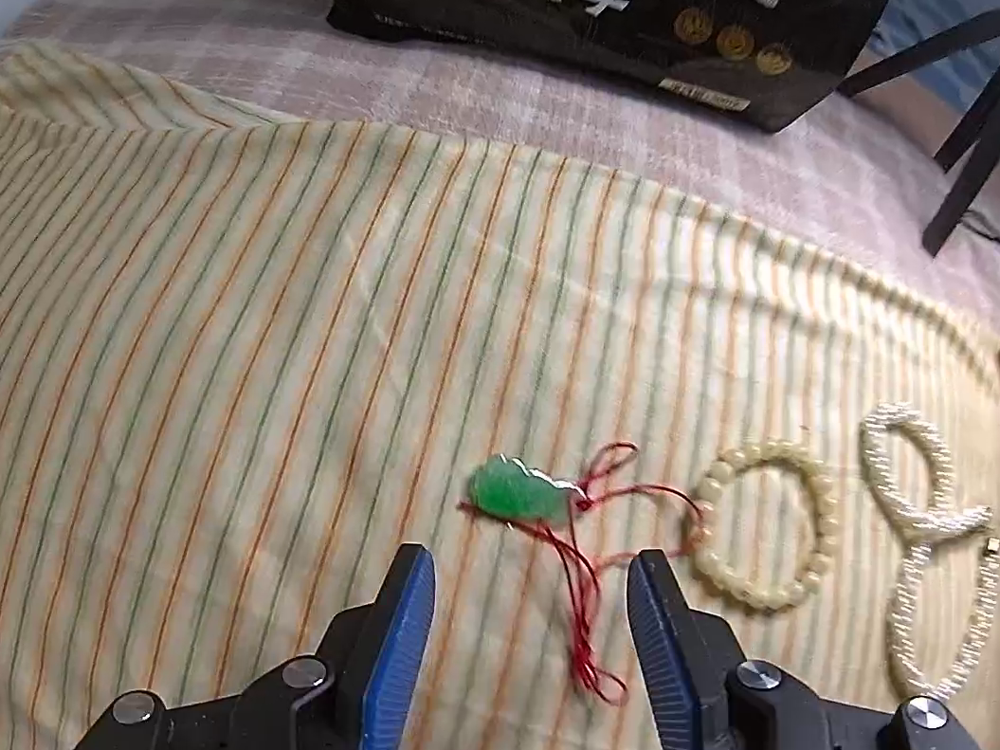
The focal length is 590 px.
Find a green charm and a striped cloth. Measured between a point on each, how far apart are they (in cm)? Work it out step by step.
Green charm: pixel (504, 485), depth ~ 16.1 cm
Striped cloth: pixel (141, 361), depth ~ 14.2 cm
Gap across the image ~ 11.0 cm
Depth gap = 16.1 - 14.2 = 1.9 cm
Total distance = sqrt(gap across the image**2 + depth gap**2) = sqrt(11.0**2 + 1.9**2) = 11.2 cm
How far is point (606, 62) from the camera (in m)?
0.22
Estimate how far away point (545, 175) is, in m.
0.20
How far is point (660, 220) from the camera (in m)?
0.21
